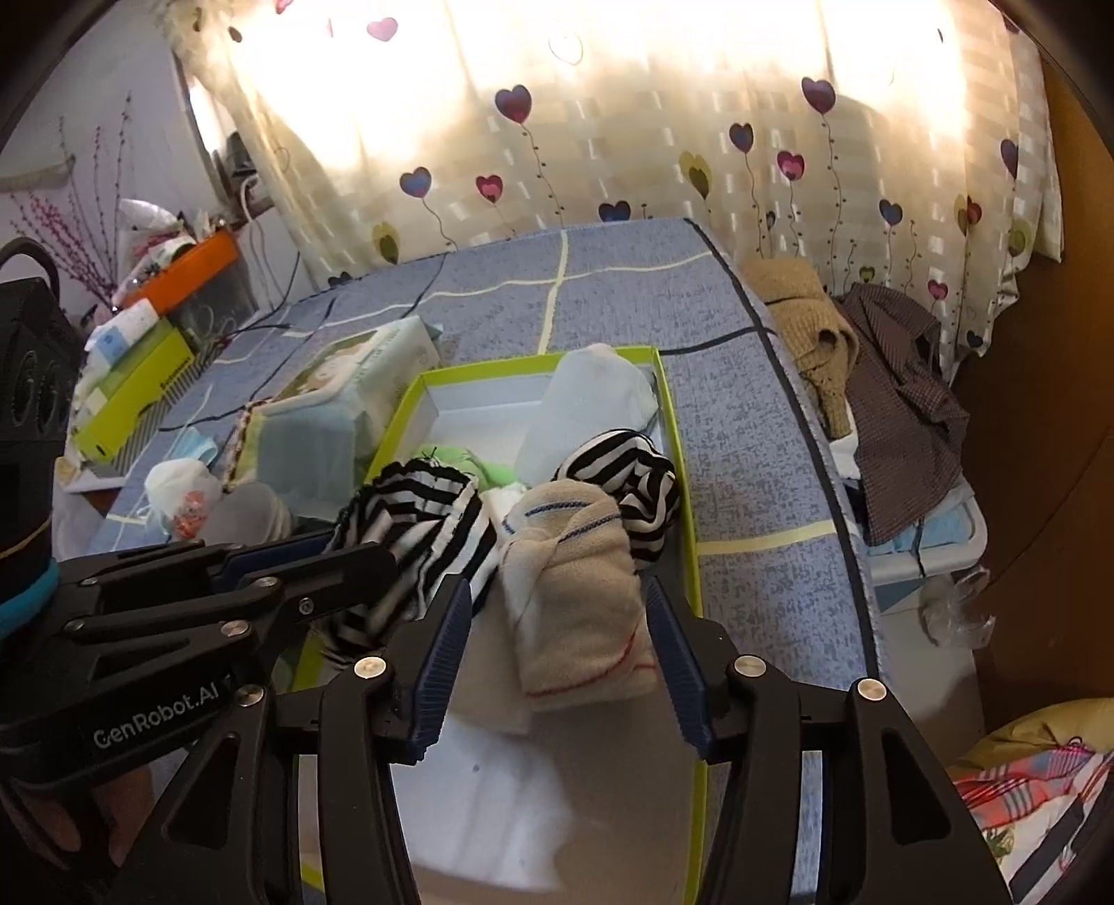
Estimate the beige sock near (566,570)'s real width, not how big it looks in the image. 4.3 cm.
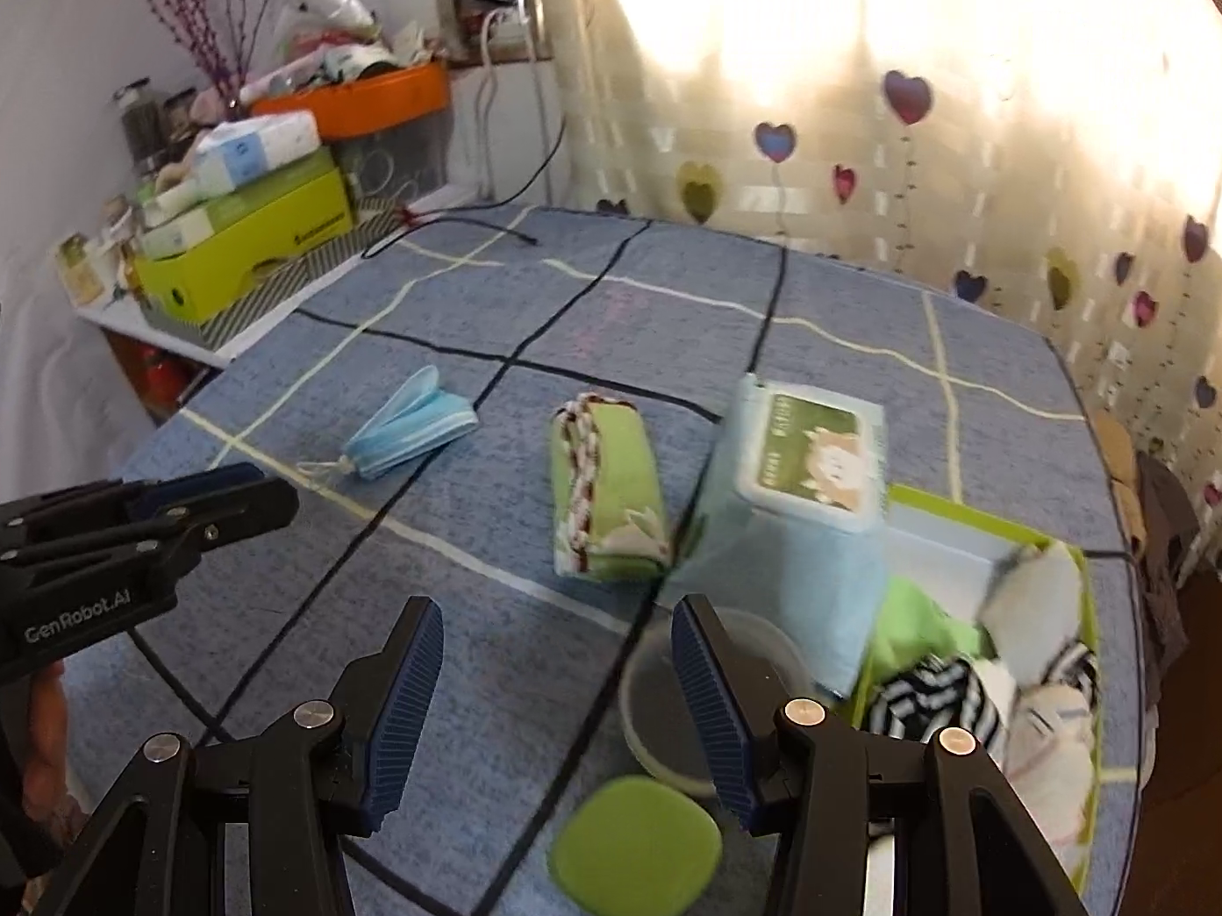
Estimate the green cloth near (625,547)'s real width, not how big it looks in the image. 5.6 cm.
